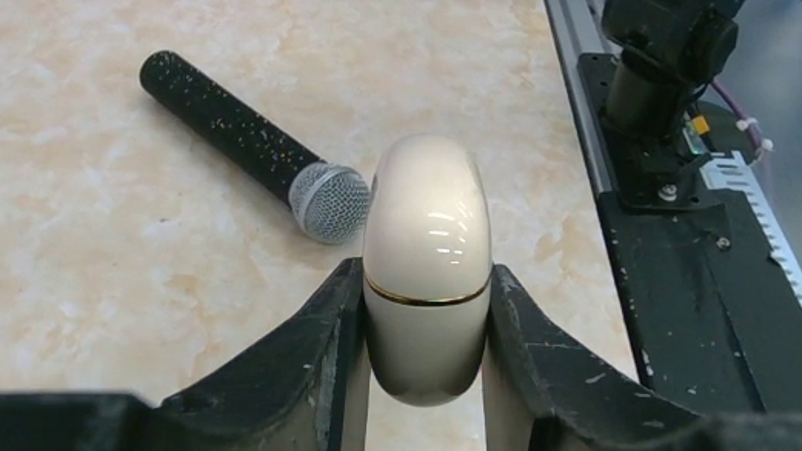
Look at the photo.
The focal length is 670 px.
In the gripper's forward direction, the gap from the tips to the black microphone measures 18.7 centimeters.
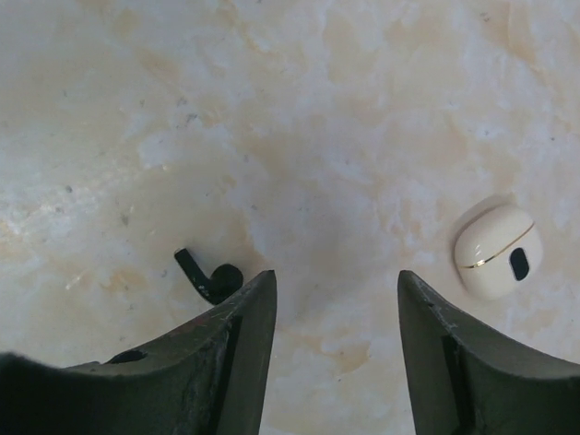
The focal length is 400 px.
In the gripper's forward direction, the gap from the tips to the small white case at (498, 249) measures 4.6 centimeters.
